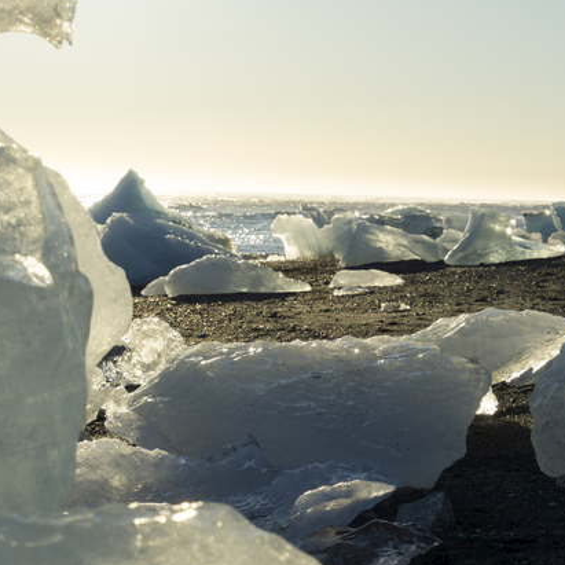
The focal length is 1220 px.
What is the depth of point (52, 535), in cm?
168.4
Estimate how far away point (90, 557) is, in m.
1.675
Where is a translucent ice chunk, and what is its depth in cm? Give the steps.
Pixel: (315, 406)
Edge pixels: (129, 399), (476, 408)
Apparent size = sqrt((476 - 129)^2 + (408 - 399)^2) = 347 px
True size ≈ 105.3 cm
Depth = focal length * true size / apparent size = 1220 * 105.3 / 347 = 370.2 cm
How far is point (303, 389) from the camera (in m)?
3.772
